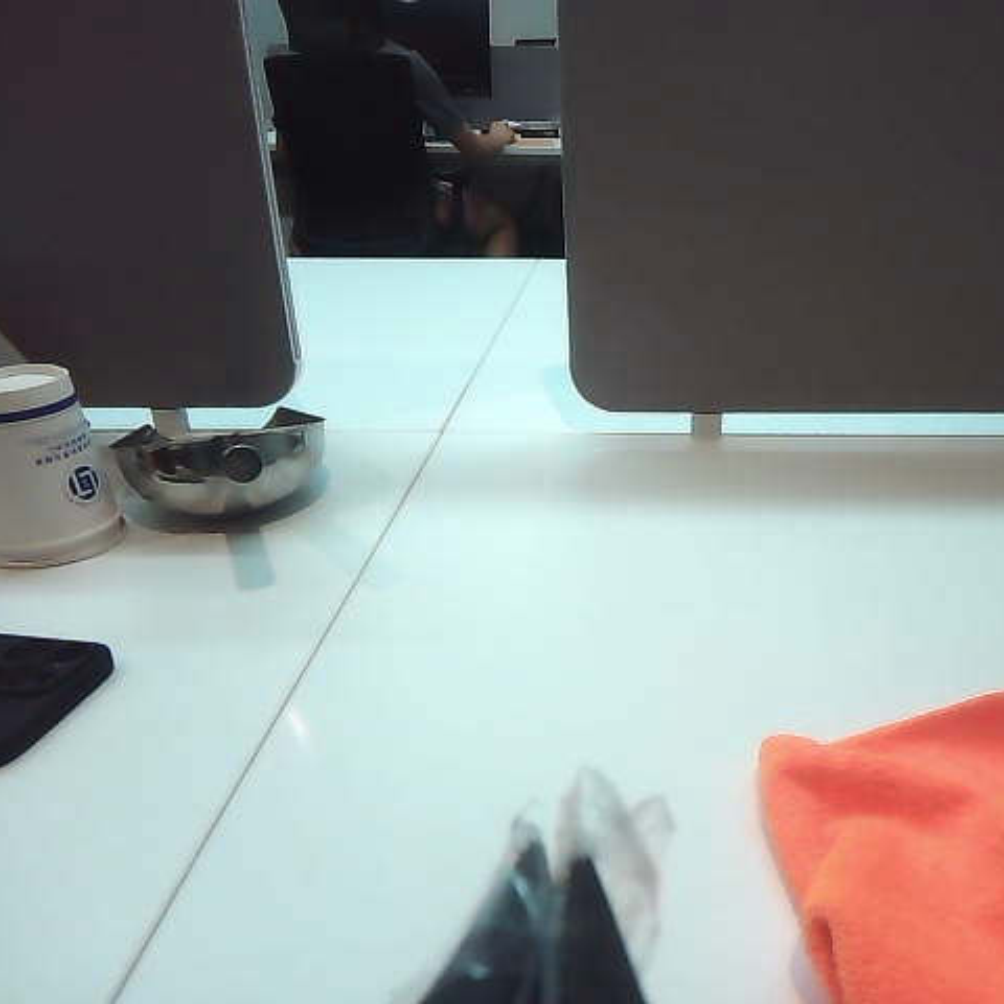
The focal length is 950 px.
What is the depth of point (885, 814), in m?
0.337
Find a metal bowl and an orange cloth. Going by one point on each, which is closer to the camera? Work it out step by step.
Metal bowl: at (197, 471), depth ≈ 55.4 cm
Orange cloth: at (959, 873), depth ≈ 30.7 cm
Compare the depths: 30.7 < 55.4
Answer: orange cloth
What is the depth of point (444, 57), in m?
3.852
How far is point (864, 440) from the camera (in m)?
0.717
